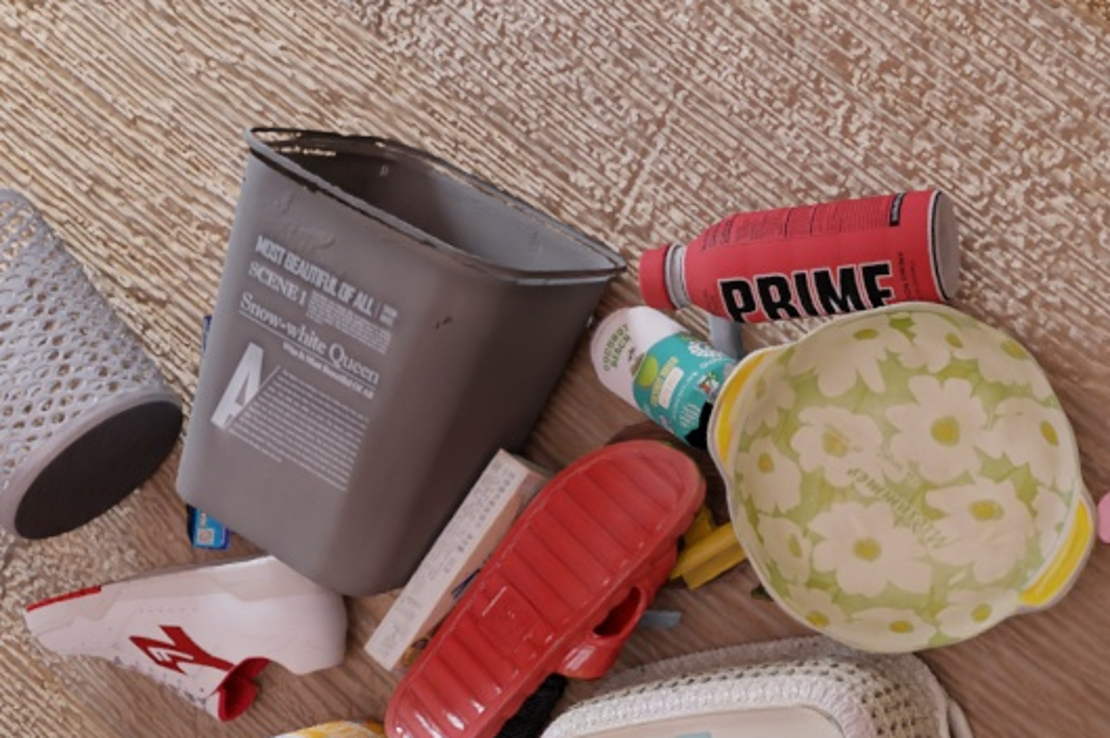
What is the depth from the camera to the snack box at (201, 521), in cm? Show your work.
Edges: (210, 314), (210, 552)
Real span parallel to the image plane ≈ 15.6 cm
Apparent span = 552 − 314 = 238 px
Focal length ≈ 1930 px
Depth = focal length × real span ÷ apparent span = 1930 × 15.6 ÷ 238 = 126.5 cm
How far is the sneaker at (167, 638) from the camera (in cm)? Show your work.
Edges: (50, 650), (341, 598)
Real span parallel to the image plane ≈ 19.7 cm
Apparent span = √((341 − 50)² + (650 − 598)²) = 296 px
Depth = focal length × real span ÷ apparent span = 1930 × 19.7 ÷ 296 = 128.4 cm
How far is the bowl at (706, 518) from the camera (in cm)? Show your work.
Edges: (645, 421), (716, 580)
Real span parallel to the image plane ≈ 10.5 cm
Apparent span = √((716 − 645)² + (580 − 421)²) = 174 px
Depth = focal length × real span ÷ apparent span = 1930 × 10.5 ÷ 174 = 116.5 cm
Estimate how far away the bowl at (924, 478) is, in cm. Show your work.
Edges: (716, 468), (1082, 468)
Real span parallel to the image plane ≈ 20.3 cm
Apparent span = 1082 − 716 = 366 px
Depth = focal length × real span ÷ apparent span = 1930 × 20.3 ÷ 366 = 107.0 cm
